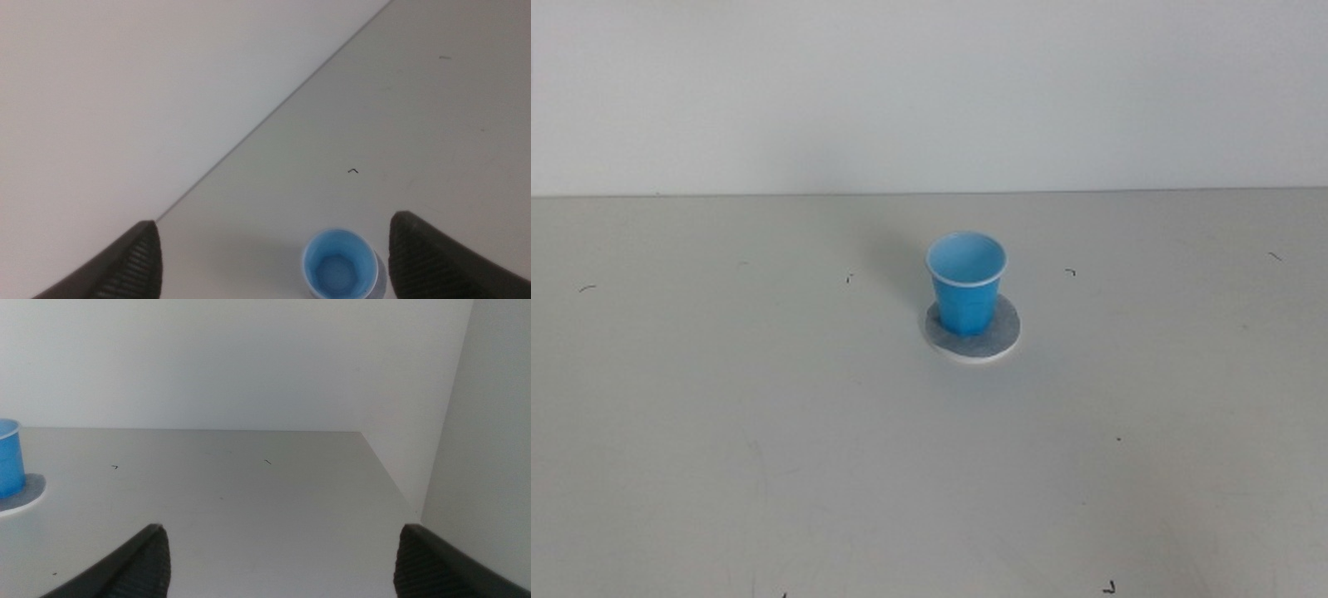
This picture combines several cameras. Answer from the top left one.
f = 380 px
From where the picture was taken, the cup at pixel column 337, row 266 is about 17.2 inches away.
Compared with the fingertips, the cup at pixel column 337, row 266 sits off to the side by 3.2 inches to the right.
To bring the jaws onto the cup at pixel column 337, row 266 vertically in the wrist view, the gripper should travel 8.3 inches down.
